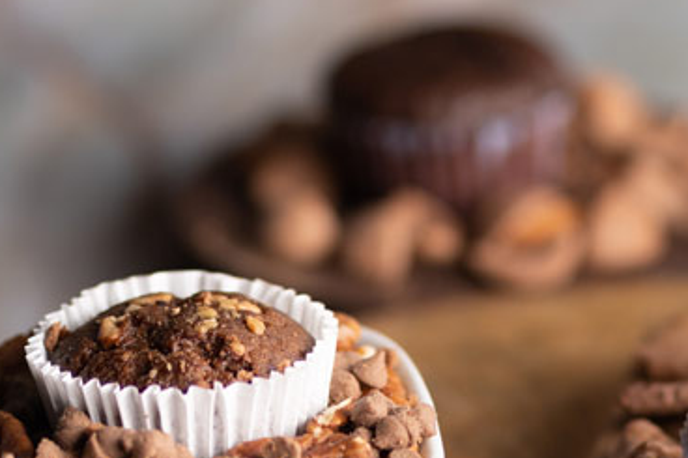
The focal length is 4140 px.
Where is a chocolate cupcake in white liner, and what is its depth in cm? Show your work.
Pixel: (187, 356)
Edge pixels: (27, 352), (333, 361)
Apparent size = √((333 − 27)² + (361 − 352)²) = 306 px
Physical size ≈ 7.0 cm
Distance = focal length × physical size ÷ apparent size = 4140 × 7.0 ÷ 306 = 94.7 cm
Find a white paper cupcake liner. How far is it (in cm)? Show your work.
Pixel: (206, 400)
Edge pixels: (27, 361), (329, 374)
Apparent size = √((329 − 27)² + (374 − 361)²) = 302 px
Physical size ≈ 6.8 cm
Distance = focal length × physical size ÷ apparent size = 4140 × 6.8 ÷ 302 = 93.2 cm
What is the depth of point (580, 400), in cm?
108.6
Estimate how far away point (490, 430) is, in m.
1.065
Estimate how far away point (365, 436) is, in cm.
95.1
